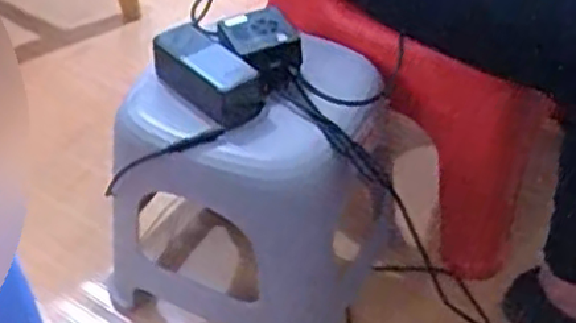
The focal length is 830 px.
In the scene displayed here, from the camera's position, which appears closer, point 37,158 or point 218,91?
point 218,91

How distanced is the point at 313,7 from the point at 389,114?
0.165 meters

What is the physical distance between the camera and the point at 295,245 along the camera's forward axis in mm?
913

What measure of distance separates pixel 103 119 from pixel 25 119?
0.417 ft

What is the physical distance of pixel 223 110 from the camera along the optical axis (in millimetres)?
866

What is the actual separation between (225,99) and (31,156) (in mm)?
557

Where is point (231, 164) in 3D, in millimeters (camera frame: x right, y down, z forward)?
(-58, 3, 862)

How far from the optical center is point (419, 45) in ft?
3.190

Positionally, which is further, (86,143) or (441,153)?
(86,143)

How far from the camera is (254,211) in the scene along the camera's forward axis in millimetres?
879

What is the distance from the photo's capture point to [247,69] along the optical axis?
0.881m

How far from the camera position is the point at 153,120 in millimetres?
886

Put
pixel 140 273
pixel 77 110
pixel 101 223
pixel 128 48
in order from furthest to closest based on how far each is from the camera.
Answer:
1. pixel 128 48
2. pixel 77 110
3. pixel 101 223
4. pixel 140 273

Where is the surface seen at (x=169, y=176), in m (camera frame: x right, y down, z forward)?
(-0.127, 0.016, 0.888)

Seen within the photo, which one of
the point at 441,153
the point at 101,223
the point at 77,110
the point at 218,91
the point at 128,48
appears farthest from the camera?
the point at 128,48

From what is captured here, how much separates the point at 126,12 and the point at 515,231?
80.6 centimetres

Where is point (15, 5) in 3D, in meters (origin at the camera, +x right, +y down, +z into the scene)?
(-0.541, -0.309, 1.635)

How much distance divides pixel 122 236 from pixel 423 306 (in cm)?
38.6

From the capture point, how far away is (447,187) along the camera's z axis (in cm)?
115.8

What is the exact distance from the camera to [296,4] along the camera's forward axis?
1.059 m

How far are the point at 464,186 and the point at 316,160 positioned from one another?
351mm

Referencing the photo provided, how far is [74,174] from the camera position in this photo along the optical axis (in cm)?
126.6

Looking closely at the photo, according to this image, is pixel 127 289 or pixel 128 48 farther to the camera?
pixel 128 48
